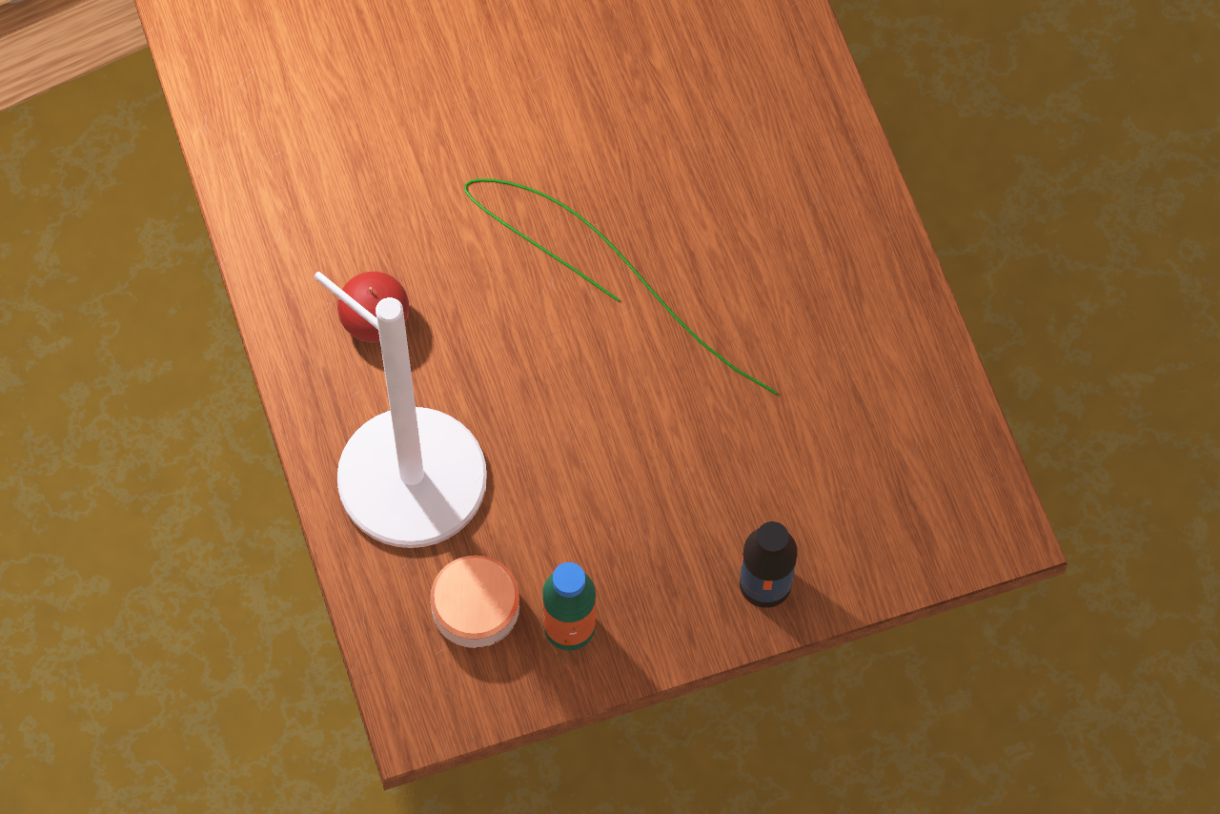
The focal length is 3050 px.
how far the bottle at <569, 607> from the can at <475, 601> 0.12 metres.
Can you see whether the spot at <990, 138> or the bottle at <569, 607> is farther from the camera? The spot at <990, 138>.
Depth comparison between the can at <475, 601> and the spot at <227, 531>: which is farther? The spot at <227, 531>.
Depth reading at the spot at <449, 213>? 3.12 metres.
From where the camera stands, is the spot at <945, 55> or the spot at <385, 524> closer? The spot at <385, 524>.
is the camera less than 7 metres away from the spot at <407, 486>
Yes or no? Yes.
What distance separates the spot at <384, 504> from the camera? 2.97 metres.
